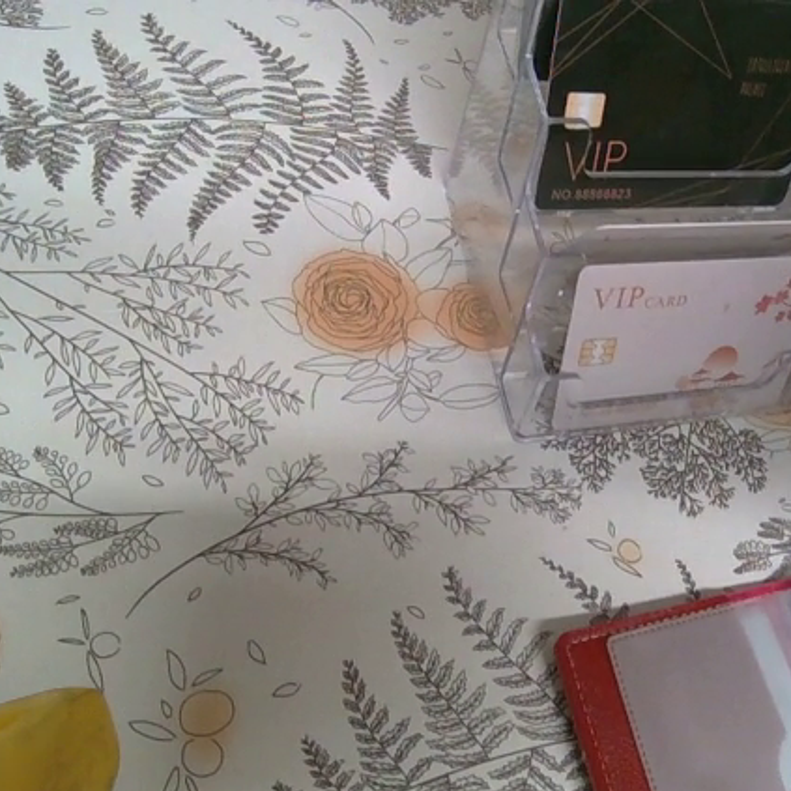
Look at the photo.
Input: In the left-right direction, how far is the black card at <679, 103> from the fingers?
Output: In the left-right direction, the black card at <679, 103> is displaced from the claw by 5.8 cm to the right.
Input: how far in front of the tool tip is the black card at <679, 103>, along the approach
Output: In the pointing direction, the distance still to close between the jaws and the black card at <679, 103> is 15.1 cm.
